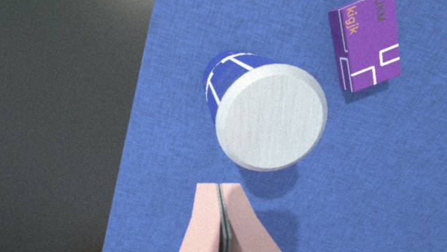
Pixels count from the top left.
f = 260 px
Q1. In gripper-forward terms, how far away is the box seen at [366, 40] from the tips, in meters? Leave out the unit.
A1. 0.136

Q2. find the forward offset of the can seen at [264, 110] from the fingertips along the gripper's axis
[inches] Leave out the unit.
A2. 0.9

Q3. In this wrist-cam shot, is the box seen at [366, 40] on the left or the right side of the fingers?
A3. right

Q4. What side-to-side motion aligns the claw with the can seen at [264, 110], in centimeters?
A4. 2.1 right

